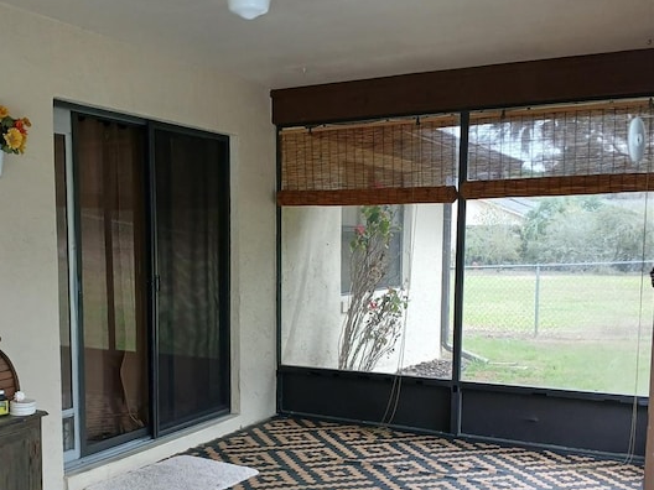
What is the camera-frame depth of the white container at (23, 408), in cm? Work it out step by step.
Edges: (9, 408), (36, 408)
True span across the line of sight ≈ 11.3 cm
Apparent span = 36 − 9 = 27 px
Focal length ≈ 760 px
Depth = focal length × true span / apparent span = 760 × 11.3 / 27 = 318.1 cm
